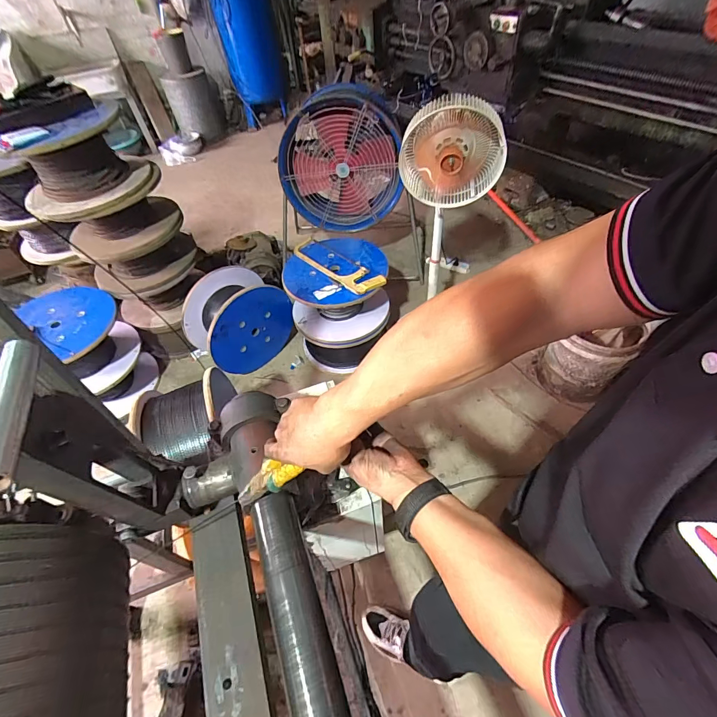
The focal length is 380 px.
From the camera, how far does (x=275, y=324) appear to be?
5.356 ft

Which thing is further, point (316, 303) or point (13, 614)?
point (316, 303)

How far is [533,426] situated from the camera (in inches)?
56.25

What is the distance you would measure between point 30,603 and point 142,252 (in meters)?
1.305

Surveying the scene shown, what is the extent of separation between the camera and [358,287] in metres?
1.363

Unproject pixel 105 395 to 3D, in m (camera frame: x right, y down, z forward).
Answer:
(-1.007, 0.147, 1.497)

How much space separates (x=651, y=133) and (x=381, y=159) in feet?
3.803

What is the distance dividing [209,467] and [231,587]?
0.594 ft

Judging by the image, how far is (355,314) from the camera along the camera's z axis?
1.563m

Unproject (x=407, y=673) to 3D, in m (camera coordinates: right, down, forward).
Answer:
(0.136, 0.867, 1.038)

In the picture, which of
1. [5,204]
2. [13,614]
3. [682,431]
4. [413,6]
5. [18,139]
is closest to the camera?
[682,431]

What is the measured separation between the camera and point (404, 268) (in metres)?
2.007

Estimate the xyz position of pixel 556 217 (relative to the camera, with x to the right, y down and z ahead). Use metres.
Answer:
(1.133, -0.807, 2.153)

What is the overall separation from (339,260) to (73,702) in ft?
4.398

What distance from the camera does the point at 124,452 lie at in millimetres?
549

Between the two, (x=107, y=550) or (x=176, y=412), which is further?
(x=176, y=412)

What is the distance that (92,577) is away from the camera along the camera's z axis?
1.602 ft

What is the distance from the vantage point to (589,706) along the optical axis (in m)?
0.250

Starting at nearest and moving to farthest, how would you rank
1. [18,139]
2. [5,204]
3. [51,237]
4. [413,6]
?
[18,139] → [5,204] → [51,237] → [413,6]

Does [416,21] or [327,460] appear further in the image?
[416,21]

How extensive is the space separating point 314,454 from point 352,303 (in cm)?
98.6

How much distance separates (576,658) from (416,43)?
8.857 feet

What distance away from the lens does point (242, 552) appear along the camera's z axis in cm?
59.9
